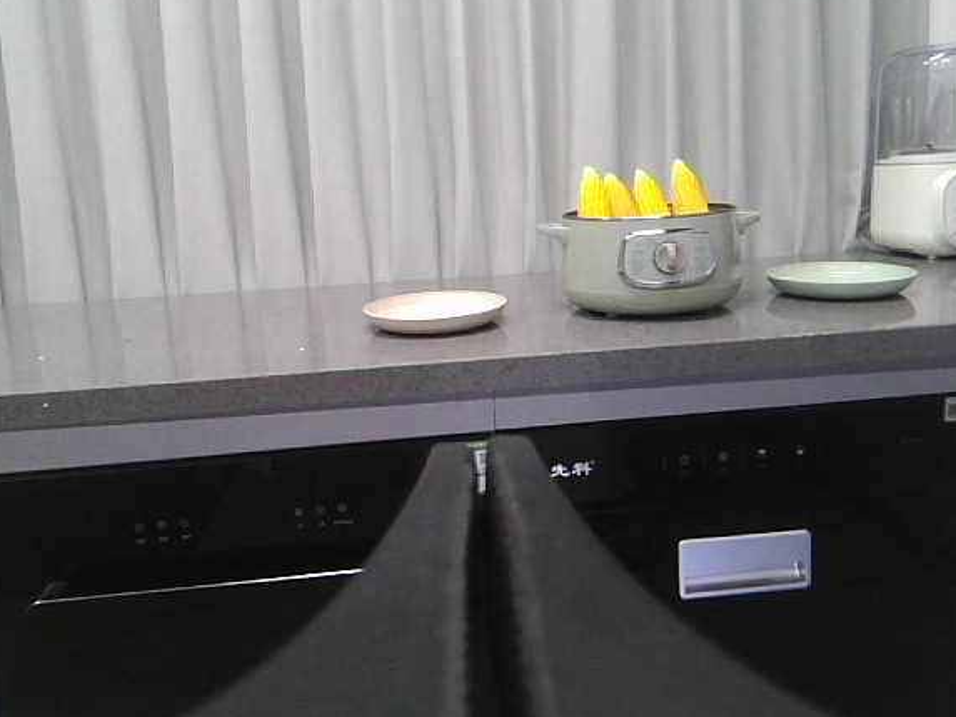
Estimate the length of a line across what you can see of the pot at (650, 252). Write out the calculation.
Physical size ≈ 12.4 cm
Edge pixels: (648, 216), (654, 314)
Size in the image = √((654 − 648)² + (314 − 216)²) = 98 px
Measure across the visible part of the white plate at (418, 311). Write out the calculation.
Physical size ≈ 19.1 cm
Edge pixels: (362, 311), (499, 311)
Size in the image = 499 − 362 = 137 px
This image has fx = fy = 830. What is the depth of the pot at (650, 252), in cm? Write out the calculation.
Depth = focal length × physical size / size in the image = 830 × 12.4 / 98 = 105.0 cm
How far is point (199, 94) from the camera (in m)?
1.472
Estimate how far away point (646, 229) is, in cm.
103.1
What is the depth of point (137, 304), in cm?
144.4
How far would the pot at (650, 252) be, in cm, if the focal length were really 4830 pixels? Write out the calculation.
Depth = focal length × physical size / size in the image = 4830 × 12.4 / 98 = 611.1 cm
